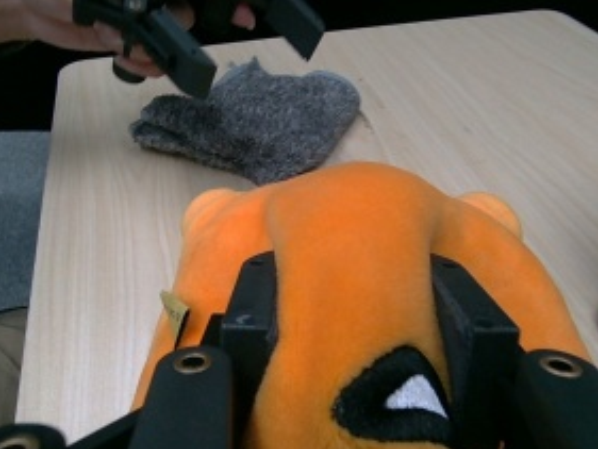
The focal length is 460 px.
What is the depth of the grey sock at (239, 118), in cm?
35.1
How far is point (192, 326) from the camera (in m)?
0.100
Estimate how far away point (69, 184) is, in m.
0.344
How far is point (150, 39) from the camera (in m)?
0.215
